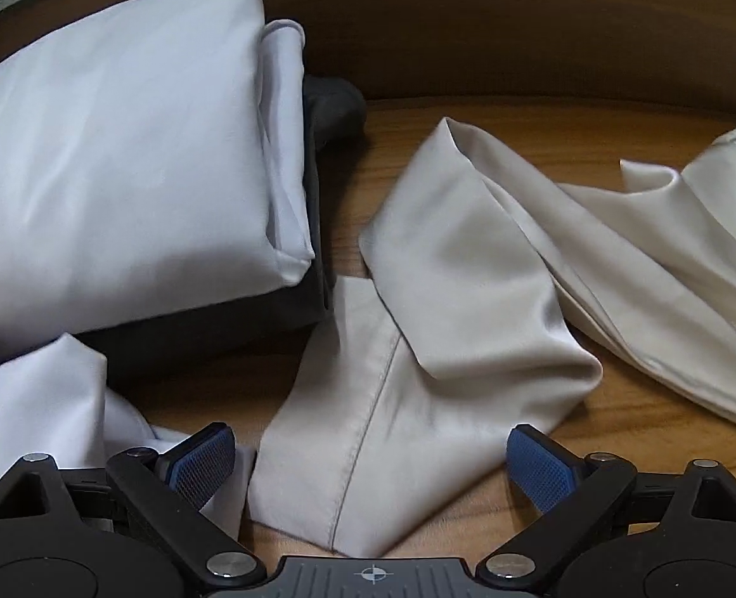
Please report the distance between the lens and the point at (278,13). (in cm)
24.4
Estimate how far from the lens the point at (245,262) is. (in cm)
14.0
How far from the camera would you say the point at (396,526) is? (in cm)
15.0
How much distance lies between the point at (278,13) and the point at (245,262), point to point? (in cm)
19.2
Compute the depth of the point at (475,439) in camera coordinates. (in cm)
16.2
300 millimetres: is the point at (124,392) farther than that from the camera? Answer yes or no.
No.
